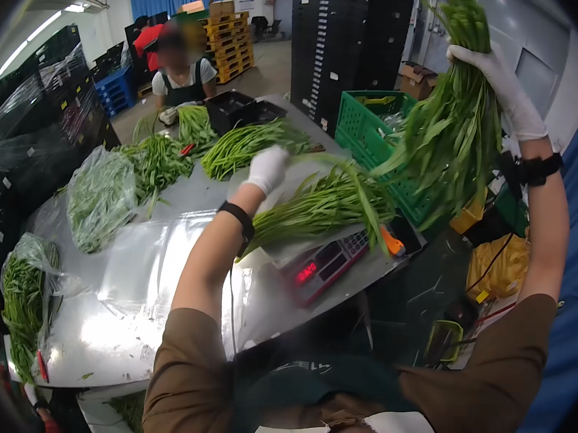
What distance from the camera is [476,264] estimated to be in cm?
128.2

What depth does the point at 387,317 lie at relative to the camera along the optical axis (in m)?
1.230

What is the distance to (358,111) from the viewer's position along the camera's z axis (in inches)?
30.74

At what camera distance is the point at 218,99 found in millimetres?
851

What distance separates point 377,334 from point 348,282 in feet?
2.976

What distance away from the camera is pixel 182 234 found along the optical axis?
62.7 centimetres

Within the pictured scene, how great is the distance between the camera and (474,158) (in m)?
0.247

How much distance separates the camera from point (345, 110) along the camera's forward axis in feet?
2.830

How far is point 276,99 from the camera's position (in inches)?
40.32

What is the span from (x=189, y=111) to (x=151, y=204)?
0.521 m

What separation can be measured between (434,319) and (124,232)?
1.863 meters

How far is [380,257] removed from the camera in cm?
56.8

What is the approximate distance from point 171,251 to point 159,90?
1065 millimetres

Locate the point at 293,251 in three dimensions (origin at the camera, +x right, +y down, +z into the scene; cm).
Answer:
(1.0, 7.7, 48.0)

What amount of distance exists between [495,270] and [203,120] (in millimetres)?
2107

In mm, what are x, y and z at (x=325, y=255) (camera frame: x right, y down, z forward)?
(89, 94, 528)

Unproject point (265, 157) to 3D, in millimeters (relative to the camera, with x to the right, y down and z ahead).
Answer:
(-50, -128, 467)

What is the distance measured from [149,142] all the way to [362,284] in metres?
1.028
